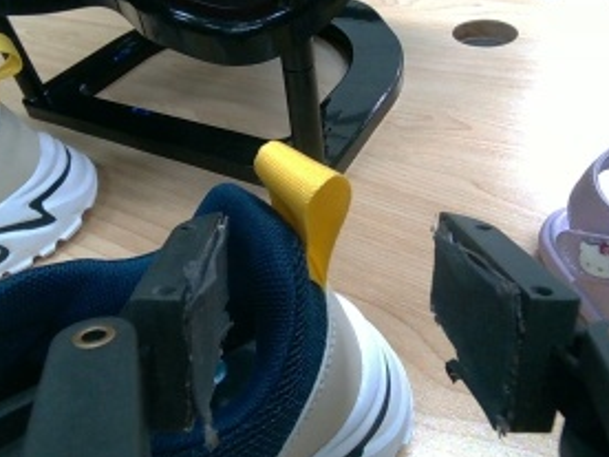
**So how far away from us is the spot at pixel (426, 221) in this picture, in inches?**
9.9 in

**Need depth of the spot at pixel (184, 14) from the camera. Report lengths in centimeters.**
21.2 cm

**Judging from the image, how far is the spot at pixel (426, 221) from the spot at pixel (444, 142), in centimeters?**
7.0 cm

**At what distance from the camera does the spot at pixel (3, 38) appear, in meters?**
0.227 m

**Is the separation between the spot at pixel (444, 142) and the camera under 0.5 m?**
Yes

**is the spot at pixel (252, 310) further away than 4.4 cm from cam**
Yes

